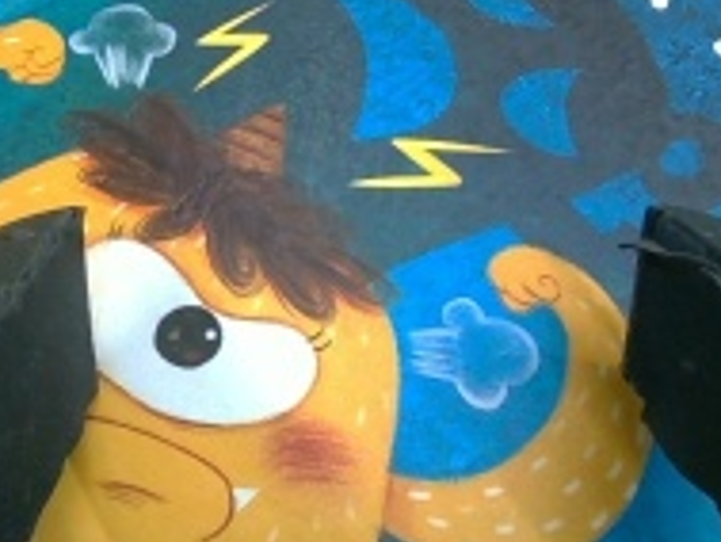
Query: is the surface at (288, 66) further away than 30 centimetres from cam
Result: No.
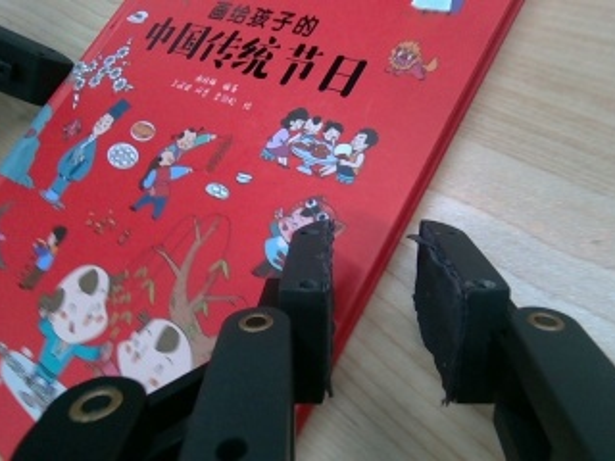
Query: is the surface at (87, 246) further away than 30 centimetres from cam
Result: No.
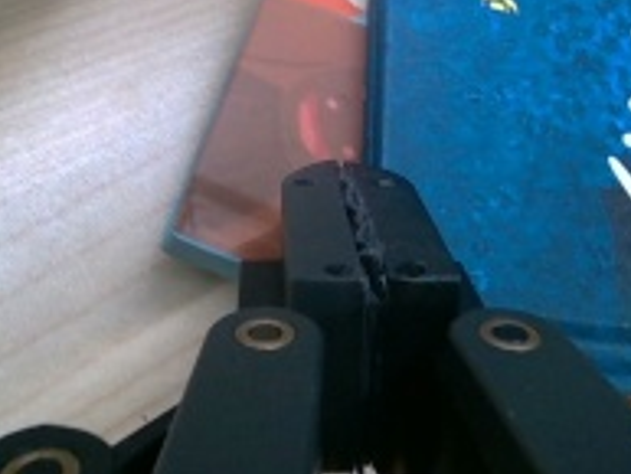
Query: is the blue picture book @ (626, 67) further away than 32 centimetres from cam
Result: No.
